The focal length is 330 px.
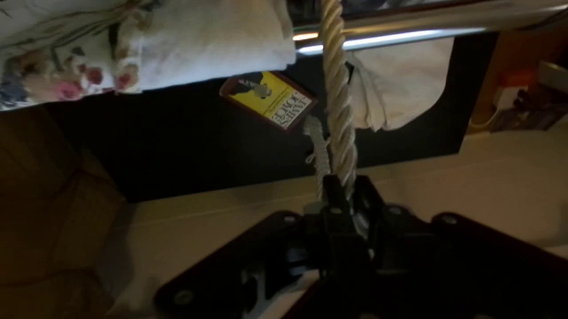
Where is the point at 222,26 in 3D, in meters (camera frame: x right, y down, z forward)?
(-0.037, -0.079, 0.191)

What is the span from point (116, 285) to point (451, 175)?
1.264 metres

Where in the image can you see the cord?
[338,89]

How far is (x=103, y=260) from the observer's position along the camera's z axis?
1159mm

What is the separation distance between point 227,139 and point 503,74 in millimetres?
1063

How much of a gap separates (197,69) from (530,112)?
153.9 centimetres

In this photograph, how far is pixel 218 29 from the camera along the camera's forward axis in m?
0.191

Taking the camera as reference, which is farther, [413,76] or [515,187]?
[515,187]

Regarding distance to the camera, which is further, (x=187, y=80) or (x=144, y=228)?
(x=144, y=228)

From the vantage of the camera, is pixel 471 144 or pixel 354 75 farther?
pixel 471 144

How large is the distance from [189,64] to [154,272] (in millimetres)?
1103

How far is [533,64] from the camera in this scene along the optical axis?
3.866 ft

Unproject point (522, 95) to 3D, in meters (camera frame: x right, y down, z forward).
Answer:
(0.912, -0.252, 1.257)

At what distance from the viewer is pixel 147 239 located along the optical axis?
1.219 meters

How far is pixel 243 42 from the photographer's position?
0.191 meters

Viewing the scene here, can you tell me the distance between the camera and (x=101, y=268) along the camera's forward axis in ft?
3.729

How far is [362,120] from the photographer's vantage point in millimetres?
689

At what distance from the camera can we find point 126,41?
0.185m
